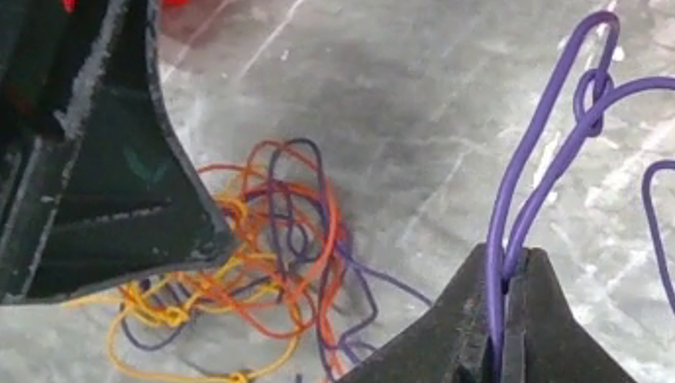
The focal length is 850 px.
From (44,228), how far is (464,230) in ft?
0.511

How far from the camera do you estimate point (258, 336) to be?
1.221 ft

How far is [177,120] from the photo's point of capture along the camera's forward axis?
400mm

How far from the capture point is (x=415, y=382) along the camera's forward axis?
0.087 meters

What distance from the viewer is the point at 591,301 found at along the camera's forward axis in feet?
1.027

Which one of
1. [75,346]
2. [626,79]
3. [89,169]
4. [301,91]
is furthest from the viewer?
[75,346]

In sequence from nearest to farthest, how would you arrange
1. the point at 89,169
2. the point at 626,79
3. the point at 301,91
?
the point at 89,169
the point at 626,79
the point at 301,91

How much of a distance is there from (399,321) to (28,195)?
158mm

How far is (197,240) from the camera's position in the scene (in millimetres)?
292

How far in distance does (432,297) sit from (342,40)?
0.116 meters

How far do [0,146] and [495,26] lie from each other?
0.614 feet

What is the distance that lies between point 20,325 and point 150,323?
0.067 m

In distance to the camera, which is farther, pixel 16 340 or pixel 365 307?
pixel 16 340

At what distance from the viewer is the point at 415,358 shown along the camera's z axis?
0.094 meters

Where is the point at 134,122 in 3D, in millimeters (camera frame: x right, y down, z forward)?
(-54, -19, 254)

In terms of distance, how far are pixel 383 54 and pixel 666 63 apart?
0.118 m

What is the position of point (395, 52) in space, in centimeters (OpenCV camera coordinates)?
(2.5, -5.8, 35.9)

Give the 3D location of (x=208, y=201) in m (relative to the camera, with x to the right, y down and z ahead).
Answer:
(-0.039, 0.003, 0.288)

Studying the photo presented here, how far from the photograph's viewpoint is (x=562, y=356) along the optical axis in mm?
90

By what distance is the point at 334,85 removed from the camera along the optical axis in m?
0.369

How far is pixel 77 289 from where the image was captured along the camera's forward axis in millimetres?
267

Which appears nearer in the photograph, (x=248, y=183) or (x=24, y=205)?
(x=24, y=205)

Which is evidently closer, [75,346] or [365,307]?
[365,307]
